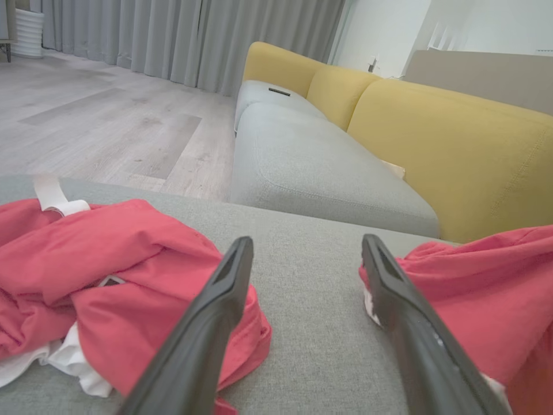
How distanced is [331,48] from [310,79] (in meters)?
1.045

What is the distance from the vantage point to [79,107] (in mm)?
1782

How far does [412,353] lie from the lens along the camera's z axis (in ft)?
0.199

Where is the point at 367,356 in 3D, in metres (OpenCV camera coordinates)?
(0.079, 0.129, 0.230)

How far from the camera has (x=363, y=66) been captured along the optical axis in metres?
2.374

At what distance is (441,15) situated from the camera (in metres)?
1.613

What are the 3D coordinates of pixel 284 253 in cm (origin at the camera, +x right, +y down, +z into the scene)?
(1.0, 5.5, 33.7)

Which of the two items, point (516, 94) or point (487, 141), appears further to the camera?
point (516, 94)

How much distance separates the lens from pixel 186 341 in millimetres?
64

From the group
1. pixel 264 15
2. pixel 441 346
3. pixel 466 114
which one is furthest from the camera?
pixel 264 15

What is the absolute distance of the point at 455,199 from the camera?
77.8 centimetres

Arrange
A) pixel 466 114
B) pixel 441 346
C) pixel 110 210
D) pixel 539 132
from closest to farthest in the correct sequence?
pixel 441 346 < pixel 110 210 < pixel 539 132 < pixel 466 114

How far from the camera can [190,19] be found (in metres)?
3.188

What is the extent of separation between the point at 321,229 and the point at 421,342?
14.66 inches

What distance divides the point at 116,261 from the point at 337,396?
0.597ft

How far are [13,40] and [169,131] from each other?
5.332ft

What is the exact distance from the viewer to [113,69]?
121.83 inches

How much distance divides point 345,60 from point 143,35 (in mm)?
2203

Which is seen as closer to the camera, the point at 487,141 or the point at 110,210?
the point at 110,210

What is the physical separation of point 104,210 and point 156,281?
0.115 metres

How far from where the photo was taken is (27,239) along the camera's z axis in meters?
0.215

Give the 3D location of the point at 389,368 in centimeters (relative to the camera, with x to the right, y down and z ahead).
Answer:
(9.6, 13.8, 22.5)

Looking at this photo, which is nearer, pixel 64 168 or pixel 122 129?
pixel 64 168
